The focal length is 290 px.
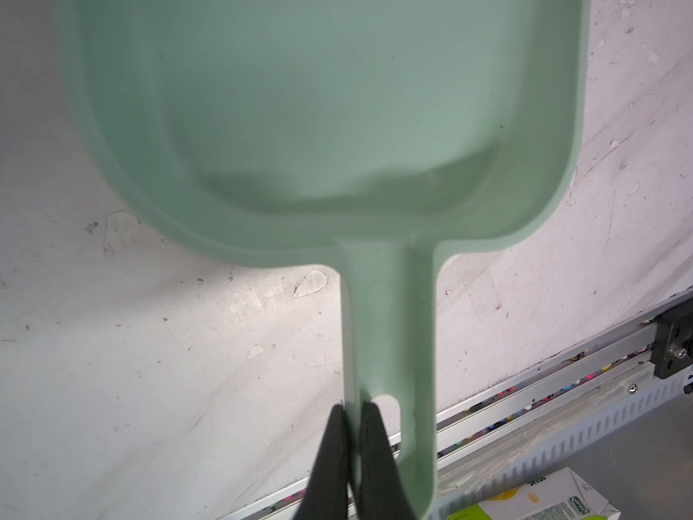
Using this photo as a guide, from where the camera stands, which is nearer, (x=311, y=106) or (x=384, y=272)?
(x=384, y=272)

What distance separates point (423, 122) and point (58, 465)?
23.0 cm

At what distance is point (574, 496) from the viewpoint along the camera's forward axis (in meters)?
0.255

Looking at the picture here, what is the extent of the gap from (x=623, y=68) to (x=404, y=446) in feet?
0.729

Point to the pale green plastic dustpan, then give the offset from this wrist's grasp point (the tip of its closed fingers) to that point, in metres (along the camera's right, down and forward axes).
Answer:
(330, 112), offset (-0.008, -0.102, 0.016)

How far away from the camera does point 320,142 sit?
0.111 meters

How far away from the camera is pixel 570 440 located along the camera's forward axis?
27.5 centimetres

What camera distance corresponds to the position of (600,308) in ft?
0.734

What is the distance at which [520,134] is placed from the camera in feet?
0.351

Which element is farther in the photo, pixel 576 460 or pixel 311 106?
pixel 576 460

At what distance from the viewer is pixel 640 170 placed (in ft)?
0.621

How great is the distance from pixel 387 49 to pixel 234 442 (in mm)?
202

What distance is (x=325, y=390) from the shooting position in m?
0.180

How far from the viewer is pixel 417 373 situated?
0.089 m

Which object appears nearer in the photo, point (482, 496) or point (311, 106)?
point (311, 106)

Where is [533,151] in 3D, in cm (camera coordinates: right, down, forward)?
(6.8, -3.7, 10.3)

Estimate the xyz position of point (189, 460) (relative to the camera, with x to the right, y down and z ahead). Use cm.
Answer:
(-8.9, 10.6, 17.0)

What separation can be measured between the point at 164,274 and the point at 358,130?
10.4cm
